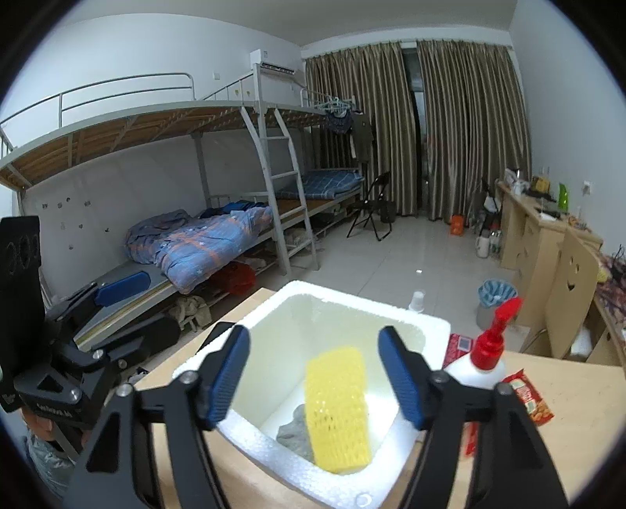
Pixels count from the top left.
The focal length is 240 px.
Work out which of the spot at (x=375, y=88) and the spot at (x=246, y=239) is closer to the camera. spot at (x=246, y=239)
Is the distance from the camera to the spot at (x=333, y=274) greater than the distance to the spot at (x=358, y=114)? No.
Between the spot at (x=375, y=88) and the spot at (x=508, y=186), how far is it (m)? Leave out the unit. 2.21
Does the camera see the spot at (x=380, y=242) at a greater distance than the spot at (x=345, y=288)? Yes.
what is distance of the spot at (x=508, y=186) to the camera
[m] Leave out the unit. 1.84
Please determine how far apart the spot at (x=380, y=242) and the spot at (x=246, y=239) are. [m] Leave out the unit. 1.61
